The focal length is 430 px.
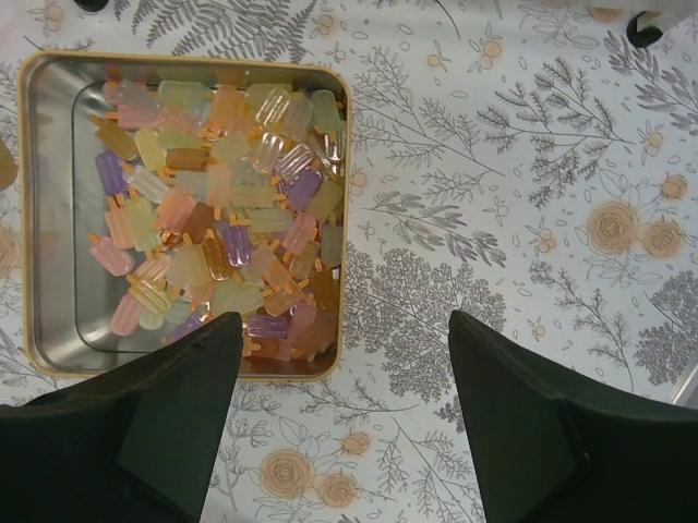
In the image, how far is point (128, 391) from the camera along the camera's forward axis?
0.079m

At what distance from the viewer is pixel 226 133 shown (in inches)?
10.84

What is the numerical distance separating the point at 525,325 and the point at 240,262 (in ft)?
0.690

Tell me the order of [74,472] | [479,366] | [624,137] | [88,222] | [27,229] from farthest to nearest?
[624,137] > [88,222] > [27,229] > [479,366] > [74,472]

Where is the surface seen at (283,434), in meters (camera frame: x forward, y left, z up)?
(0.313, 0.049, -0.123)

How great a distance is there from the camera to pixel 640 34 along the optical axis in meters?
0.300

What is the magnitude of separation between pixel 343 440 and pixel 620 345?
22.2cm

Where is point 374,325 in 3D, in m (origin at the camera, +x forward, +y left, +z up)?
(0.310, -0.018, -0.043)

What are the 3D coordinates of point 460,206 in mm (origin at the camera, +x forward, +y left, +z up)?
(306, -80, 43)

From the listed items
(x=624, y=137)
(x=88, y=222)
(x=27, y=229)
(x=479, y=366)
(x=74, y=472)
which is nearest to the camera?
(x=74, y=472)

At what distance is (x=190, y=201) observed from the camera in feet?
0.920

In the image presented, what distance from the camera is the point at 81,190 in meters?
0.281

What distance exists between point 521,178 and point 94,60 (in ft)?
0.928

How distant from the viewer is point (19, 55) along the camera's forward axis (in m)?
0.279

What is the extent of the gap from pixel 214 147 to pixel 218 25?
0.085 m

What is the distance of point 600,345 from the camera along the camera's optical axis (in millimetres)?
322

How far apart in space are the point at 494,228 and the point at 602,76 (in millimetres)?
133

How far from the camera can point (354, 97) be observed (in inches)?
11.61

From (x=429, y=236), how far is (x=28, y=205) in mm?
247

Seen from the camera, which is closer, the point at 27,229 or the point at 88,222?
the point at 27,229

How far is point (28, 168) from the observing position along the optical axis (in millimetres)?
237

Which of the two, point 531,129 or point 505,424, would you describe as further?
point 531,129

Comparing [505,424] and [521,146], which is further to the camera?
[521,146]
